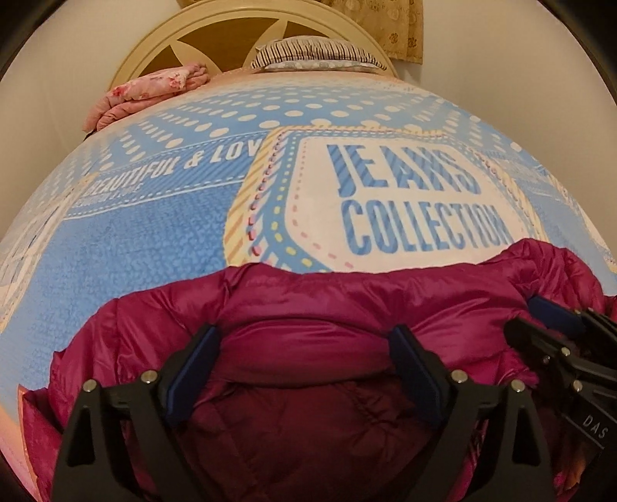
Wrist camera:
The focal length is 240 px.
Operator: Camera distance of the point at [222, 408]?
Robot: Its depth is about 3.1 in.
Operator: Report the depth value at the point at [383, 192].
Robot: I'd say 7.0 in.
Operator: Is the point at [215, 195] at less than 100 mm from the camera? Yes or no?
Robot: no
